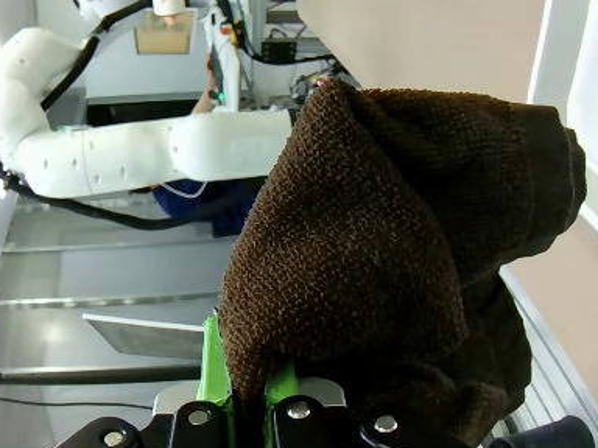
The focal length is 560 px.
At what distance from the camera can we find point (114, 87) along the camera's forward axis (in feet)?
17.533

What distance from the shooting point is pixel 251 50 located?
7.648 feet

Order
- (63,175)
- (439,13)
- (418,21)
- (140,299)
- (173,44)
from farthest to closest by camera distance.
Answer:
1. (140,299)
2. (173,44)
3. (63,175)
4. (418,21)
5. (439,13)

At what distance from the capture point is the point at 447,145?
0.130 meters

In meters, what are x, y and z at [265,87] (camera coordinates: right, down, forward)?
(-0.148, -0.623, 2.546)

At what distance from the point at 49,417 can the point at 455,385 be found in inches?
133.67

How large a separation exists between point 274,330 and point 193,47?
4569 mm

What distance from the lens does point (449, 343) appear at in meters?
0.128

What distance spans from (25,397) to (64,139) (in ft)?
9.119

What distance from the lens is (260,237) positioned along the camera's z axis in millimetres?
127

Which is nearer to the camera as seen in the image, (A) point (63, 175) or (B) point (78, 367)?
(A) point (63, 175)

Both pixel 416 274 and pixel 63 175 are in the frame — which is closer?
pixel 416 274

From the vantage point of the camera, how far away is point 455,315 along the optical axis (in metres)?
0.126

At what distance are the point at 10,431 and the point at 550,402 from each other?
320.1cm

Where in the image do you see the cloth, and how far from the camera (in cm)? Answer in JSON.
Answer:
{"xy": [401, 234], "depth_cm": 12.1}

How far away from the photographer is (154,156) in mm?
896

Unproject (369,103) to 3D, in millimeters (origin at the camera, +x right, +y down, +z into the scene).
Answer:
(17, -28, 132)

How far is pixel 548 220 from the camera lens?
0.465ft
